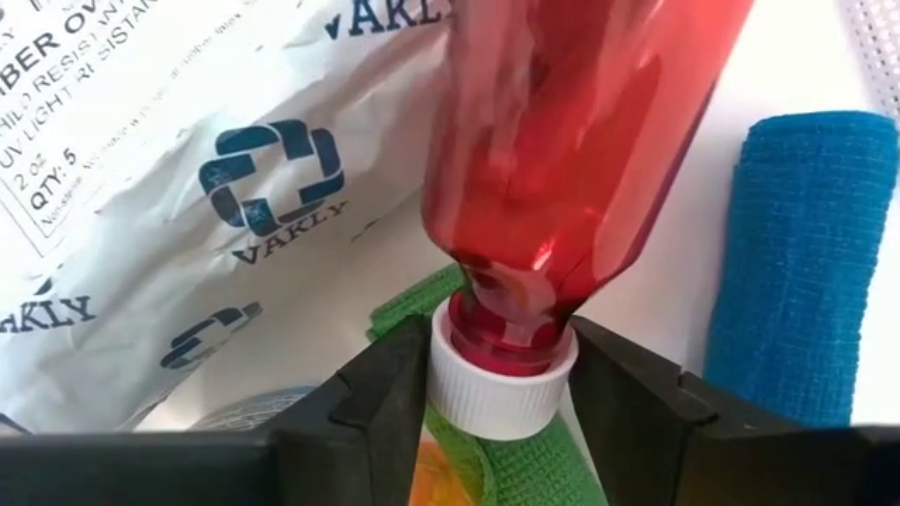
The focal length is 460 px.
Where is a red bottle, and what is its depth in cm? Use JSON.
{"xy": [577, 155], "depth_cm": 6.3}
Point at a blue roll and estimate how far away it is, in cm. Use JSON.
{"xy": [802, 267], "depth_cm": 11.5}
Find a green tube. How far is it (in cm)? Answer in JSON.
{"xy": [484, 450], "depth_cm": 11.3}
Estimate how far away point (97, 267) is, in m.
0.09
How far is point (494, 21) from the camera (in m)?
0.06
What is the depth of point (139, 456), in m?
0.03
